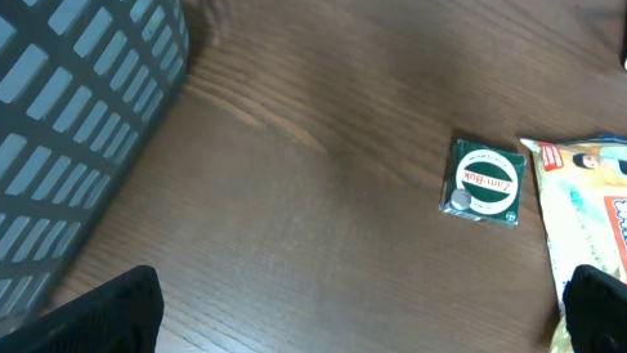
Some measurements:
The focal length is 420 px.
How far away from the fingertips is the green packet located at x=483, y=169? Report lengths in inches. Reply in plain English.
The green packet located at x=483, y=169 is located 11.2 inches from the end effector's fingertips.
